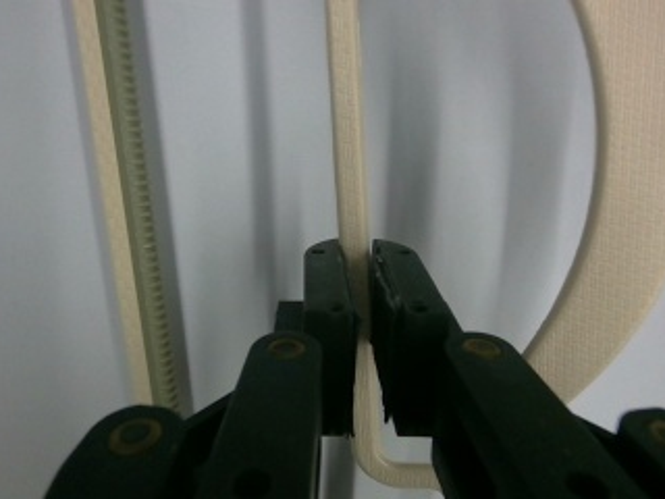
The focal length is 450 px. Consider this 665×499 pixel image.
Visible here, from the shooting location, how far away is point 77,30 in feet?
0.294

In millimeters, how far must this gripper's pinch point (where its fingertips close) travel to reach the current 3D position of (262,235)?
28

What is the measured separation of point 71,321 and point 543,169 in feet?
0.457

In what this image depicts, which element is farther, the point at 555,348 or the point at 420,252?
the point at 420,252

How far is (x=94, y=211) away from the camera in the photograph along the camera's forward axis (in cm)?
10.1

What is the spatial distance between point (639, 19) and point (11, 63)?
0.127m

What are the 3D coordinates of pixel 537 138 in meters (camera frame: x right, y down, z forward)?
(0.061, -0.033, 0.137)

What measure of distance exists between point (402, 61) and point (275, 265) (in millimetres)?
65

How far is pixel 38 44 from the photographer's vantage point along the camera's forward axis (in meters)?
0.100

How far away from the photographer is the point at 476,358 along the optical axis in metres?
0.067

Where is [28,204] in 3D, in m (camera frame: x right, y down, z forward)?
(-0.073, -0.011, 0.104)

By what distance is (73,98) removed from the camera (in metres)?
0.093

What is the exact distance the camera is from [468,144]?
13.1 cm

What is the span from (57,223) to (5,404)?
0.157ft

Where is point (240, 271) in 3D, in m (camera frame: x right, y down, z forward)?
(-0.025, 0.006, 0.121)

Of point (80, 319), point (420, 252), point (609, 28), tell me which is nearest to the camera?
point (609, 28)

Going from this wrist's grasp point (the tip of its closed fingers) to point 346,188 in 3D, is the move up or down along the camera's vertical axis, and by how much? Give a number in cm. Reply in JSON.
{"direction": "up", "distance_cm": 2.0}

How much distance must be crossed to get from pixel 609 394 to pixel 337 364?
5.12 inches

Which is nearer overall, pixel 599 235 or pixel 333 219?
pixel 599 235

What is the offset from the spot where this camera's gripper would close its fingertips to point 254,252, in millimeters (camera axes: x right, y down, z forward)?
(-26, -8, 8)

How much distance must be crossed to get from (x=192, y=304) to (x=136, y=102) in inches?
1.87

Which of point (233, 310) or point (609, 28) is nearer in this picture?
point (609, 28)

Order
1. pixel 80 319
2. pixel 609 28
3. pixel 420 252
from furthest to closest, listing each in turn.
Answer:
pixel 420 252, pixel 80 319, pixel 609 28

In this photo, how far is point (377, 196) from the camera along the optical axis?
12.5 centimetres

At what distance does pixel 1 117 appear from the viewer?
100 millimetres

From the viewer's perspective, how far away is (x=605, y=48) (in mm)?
79

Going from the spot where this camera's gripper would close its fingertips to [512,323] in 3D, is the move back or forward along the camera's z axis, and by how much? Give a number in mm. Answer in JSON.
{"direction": "forward", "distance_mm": 31}
